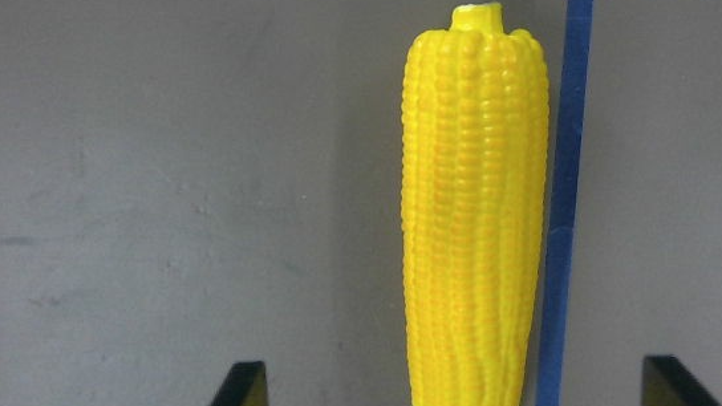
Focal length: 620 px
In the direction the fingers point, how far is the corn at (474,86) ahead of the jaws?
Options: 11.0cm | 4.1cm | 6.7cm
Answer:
4.1cm
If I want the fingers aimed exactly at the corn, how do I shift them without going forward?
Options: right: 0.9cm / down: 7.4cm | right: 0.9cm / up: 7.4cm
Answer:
right: 0.9cm / up: 7.4cm
